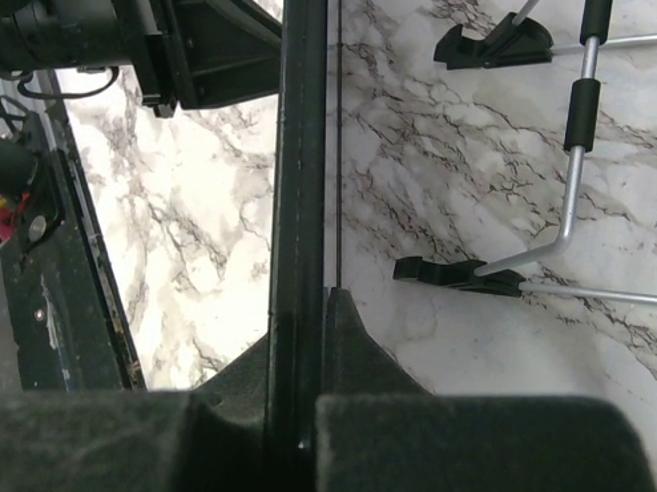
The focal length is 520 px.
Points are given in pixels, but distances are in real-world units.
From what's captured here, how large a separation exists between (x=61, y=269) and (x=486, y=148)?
1.454 ft

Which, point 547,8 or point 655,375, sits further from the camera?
point 547,8

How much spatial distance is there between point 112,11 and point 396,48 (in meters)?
0.20

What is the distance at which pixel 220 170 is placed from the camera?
0.46m

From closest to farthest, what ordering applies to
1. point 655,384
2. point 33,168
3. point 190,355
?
point 655,384, point 190,355, point 33,168

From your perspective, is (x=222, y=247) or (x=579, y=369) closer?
(x=579, y=369)

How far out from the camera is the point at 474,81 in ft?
1.14

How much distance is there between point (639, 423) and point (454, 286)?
11.6 centimetres

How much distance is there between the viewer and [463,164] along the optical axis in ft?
1.10

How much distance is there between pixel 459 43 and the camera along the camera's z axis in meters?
0.34

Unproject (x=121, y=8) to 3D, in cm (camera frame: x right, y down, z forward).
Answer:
(-10.3, -11.9, 25.9)

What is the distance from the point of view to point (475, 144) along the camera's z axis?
334 mm

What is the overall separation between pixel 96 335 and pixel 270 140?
24.4 cm

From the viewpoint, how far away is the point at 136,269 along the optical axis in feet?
1.58

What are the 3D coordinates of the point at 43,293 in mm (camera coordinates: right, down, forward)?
(-297, 49, 551)

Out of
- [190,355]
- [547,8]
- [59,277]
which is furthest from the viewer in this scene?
[59,277]

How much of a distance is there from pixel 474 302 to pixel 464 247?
0.113ft

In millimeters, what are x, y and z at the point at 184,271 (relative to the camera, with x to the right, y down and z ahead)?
(-122, 22, 448)

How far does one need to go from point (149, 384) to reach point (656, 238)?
37.9 centimetres

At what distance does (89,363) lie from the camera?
0.48m

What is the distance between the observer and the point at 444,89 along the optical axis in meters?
0.36

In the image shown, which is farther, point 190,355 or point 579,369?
point 190,355

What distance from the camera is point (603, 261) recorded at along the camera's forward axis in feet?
0.90
